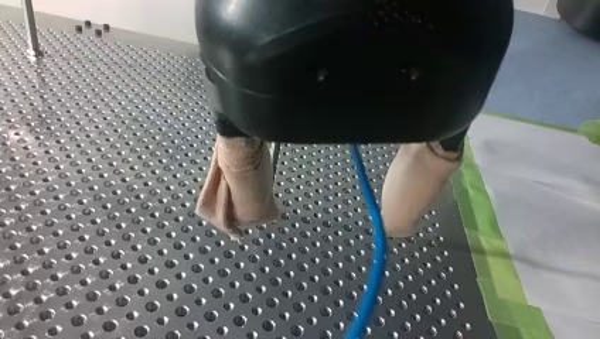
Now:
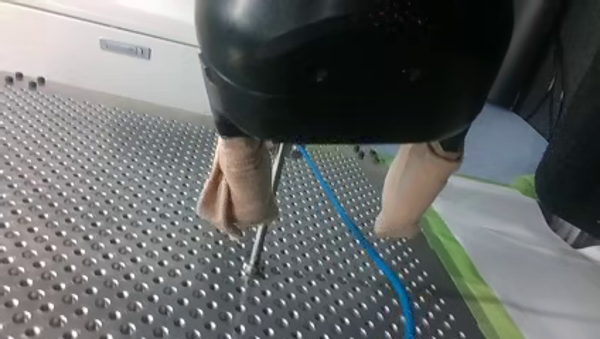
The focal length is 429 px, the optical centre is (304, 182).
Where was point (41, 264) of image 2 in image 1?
[86, 202]
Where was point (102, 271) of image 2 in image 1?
[133, 210]
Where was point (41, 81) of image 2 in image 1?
[106, 28]
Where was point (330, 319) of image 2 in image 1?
[325, 263]
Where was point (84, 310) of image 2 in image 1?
[114, 242]
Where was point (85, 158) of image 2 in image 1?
[134, 106]
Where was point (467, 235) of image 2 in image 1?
[501, 186]
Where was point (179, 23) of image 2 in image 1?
out of view
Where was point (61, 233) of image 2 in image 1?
[105, 176]
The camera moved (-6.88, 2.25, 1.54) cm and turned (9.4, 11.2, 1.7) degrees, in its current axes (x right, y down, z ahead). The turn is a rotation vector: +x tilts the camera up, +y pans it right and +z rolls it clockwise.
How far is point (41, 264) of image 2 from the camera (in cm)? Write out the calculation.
Match in image 1: (86, 202)
Lens distortion: small
Without the rotation = (86, 202) rotated by (-9.4, -11.2, -1.7) degrees = (-38, 291)
Parallax in x = -38 - 41 = -79 px
Pixels from centre = -38 - 304 = -342 px
Depth = (focal length * move right - pixels from centre * move ahead) / parallax = (429 * (-6.88) - (-342) * 1.54) / (-79) = (-2951.52 - (-526.68)) / (-79) = -2424.84 / (-79) = 30.7 cm
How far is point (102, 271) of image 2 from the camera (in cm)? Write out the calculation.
Match in image 1: (133, 210)
Lens distortion: small
Without the rotation = (133, 210) rotated by (-9.4, -11.2, -1.7) degrees = (22, 297)
Parallax in x = 22 - 102 = -80 px
Pixels from centre = 22 - 304 = -282 px
Depth = (focal length * move right - pixels from centre * move ahead) / parallax = (429 * (-6.88) - (-282) * 1.54) / (-80) = (-2951.52 - (-434.28)) / (-80) = -2517.24 / (-80) = 31.5 cm
